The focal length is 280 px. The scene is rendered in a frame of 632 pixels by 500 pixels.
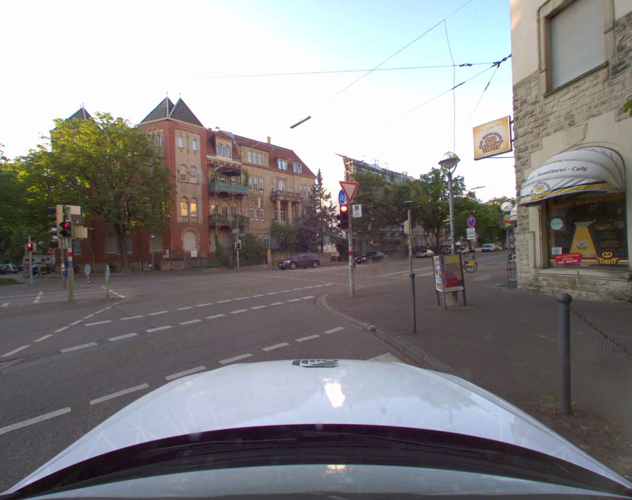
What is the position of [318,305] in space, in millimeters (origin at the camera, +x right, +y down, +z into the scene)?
(49, 1621, 8464)

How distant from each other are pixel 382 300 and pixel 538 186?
4.67 meters

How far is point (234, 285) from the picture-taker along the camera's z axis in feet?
46.3

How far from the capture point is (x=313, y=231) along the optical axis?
3787 cm

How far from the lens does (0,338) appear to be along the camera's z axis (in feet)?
18.9

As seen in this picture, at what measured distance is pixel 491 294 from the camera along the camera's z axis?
26.4 feet

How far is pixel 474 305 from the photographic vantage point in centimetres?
695

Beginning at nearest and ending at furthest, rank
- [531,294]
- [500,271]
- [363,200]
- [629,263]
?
1. [629,263]
2. [531,294]
3. [500,271]
4. [363,200]

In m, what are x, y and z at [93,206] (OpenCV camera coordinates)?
(-18.97, -3.66, 23.82)

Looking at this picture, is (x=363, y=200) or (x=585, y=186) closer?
(x=585, y=186)

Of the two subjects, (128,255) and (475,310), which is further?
(128,255)

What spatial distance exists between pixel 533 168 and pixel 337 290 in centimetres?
744

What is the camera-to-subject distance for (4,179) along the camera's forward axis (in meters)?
22.6

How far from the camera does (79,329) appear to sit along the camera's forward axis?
627 centimetres

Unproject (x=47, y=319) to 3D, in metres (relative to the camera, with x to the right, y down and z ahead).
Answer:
(-7.21, 1.82, 7.46)

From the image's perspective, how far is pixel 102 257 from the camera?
33354 millimetres

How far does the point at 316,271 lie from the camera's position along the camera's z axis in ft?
75.0

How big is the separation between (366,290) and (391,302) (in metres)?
2.86

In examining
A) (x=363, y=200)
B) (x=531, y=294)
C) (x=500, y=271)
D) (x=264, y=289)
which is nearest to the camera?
(x=531, y=294)

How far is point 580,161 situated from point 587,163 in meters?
0.12

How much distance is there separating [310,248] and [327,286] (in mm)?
28150

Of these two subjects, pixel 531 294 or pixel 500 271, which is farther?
pixel 500 271

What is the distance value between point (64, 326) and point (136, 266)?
30042 millimetres
